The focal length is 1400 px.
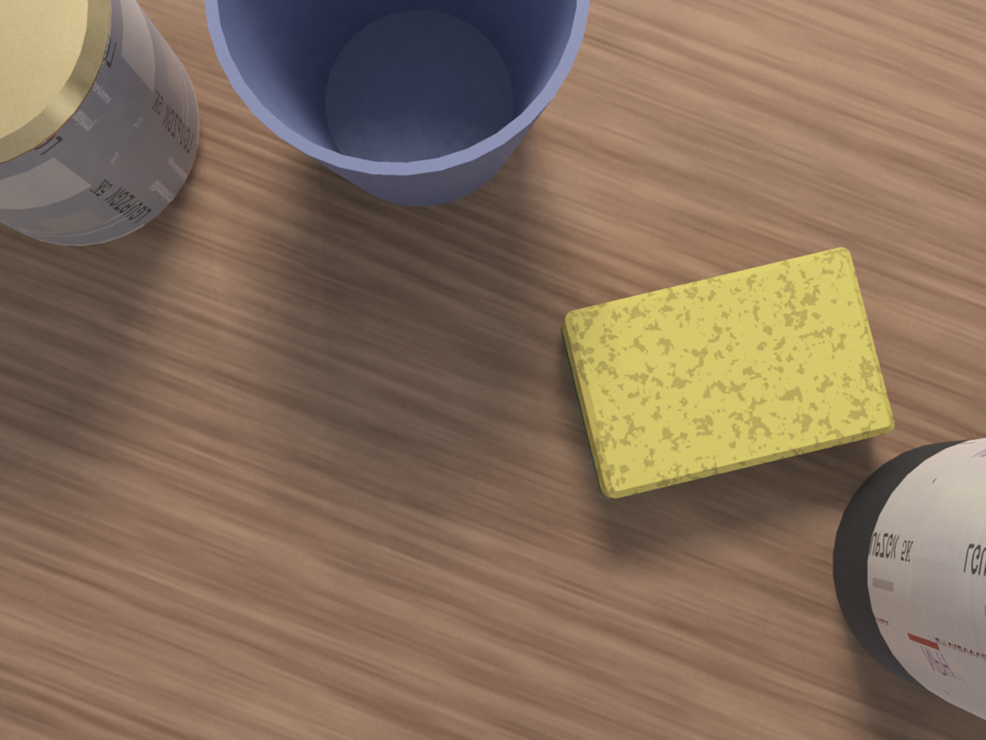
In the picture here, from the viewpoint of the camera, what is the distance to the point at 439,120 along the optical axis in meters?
0.431

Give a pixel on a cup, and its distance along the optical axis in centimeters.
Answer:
(399,82), 43.2 centimeters

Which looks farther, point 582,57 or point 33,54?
point 582,57

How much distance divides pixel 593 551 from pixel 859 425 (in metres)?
0.087

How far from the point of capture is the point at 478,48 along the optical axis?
43.3 centimetres

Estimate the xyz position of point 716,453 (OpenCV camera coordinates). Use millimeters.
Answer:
(64, 24, 399)

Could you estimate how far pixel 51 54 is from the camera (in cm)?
32.5

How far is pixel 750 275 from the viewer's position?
0.403 metres

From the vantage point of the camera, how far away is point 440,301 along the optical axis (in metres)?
0.431

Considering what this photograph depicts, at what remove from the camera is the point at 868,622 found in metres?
0.393

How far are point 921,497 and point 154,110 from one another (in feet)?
0.744

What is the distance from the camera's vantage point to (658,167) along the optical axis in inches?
17.10

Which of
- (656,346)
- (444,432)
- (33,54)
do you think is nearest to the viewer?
(33,54)

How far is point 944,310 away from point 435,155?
0.164 m

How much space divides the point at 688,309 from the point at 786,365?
32 mm

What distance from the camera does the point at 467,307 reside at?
0.431 meters

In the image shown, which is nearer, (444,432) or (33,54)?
(33,54)

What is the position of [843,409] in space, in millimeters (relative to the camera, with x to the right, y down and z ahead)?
(100, 11, 400)
